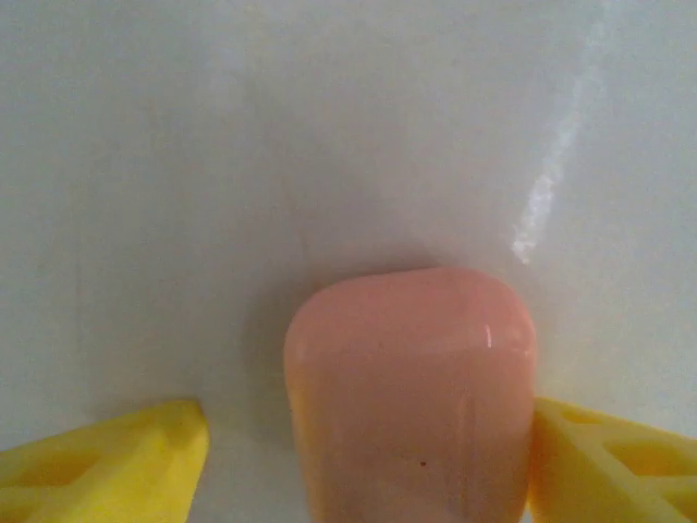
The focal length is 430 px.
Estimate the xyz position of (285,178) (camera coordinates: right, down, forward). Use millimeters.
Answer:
(-11, -15, 77)

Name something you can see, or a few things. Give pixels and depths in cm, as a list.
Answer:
- salmon-pink charging case (408, 381): 6.7 cm

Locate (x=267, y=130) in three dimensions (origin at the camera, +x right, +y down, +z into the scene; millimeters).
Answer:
(-14, -23, 74)

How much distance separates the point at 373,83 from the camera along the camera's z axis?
73mm

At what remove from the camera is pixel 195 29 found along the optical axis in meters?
0.069

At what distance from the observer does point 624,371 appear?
0.312 ft

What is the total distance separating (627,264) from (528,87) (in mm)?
42

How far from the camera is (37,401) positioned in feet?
0.288

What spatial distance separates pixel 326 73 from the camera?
0.236 feet

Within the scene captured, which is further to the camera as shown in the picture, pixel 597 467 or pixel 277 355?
pixel 277 355

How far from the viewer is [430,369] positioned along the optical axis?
0.067m

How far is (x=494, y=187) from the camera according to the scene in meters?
0.080

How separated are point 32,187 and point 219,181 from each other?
3.3cm

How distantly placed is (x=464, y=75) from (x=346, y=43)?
2.1cm

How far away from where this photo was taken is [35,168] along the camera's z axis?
7.4 cm

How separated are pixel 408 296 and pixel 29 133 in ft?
0.228
